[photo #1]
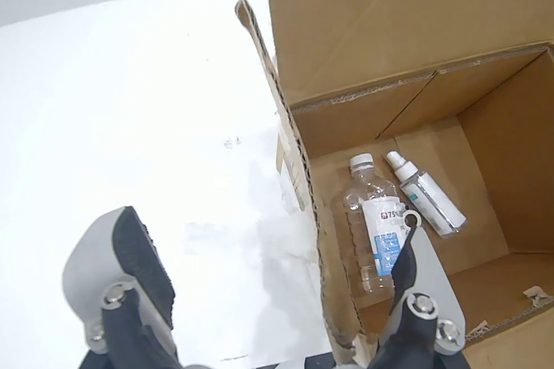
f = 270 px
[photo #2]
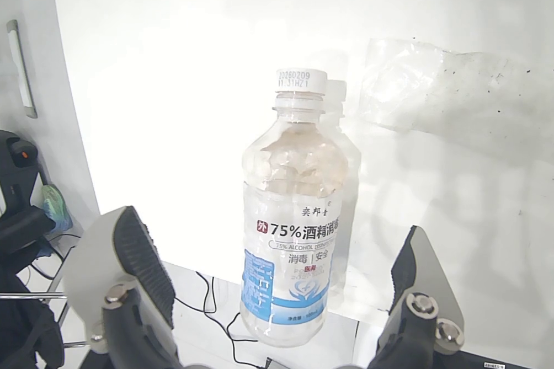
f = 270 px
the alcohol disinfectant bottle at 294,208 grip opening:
59 mm
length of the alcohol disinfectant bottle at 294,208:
176 mm
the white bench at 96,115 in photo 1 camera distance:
385 mm
